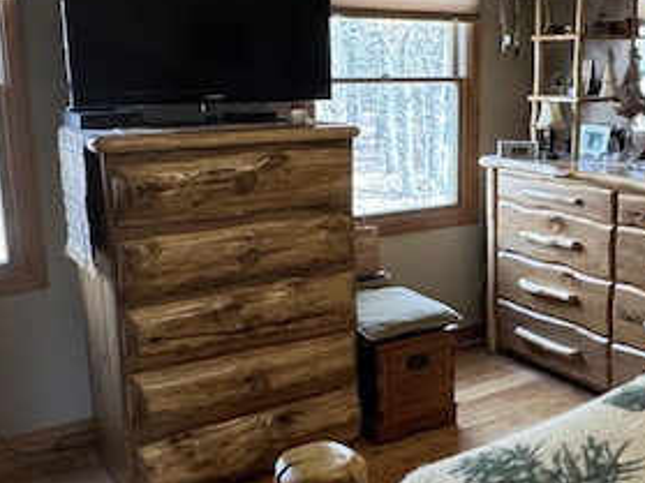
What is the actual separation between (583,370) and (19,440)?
233cm

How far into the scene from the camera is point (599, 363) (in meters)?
3.28

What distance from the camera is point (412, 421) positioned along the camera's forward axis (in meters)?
3.13

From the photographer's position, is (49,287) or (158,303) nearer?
(158,303)

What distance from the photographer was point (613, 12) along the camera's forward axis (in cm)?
362

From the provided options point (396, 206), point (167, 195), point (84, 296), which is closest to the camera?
point (167, 195)

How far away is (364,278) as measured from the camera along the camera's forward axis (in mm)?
3519

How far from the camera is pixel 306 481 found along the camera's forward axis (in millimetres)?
1195

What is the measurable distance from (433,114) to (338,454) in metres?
2.91

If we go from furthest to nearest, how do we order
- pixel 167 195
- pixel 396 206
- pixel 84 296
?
1. pixel 396 206
2. pixel 84 296
3. pixel 167 195

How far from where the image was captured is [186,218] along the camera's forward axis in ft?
8.57

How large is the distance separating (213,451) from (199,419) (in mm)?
131

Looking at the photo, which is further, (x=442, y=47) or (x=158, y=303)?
(x=442, y=47)

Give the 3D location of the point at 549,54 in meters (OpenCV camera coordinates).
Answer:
(1.22, -1.01, 4.00)

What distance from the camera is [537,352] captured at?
3650 mm

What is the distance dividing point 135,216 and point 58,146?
676 mm

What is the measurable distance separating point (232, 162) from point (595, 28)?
2.04m

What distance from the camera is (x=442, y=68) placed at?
3.91 meters

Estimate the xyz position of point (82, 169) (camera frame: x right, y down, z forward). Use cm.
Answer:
(-75, -23, 261)

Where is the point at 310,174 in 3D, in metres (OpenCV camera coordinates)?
(-0.03, -0.24, 2.78)

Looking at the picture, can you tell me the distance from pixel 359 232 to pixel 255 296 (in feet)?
2.86

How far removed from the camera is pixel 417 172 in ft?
12.9
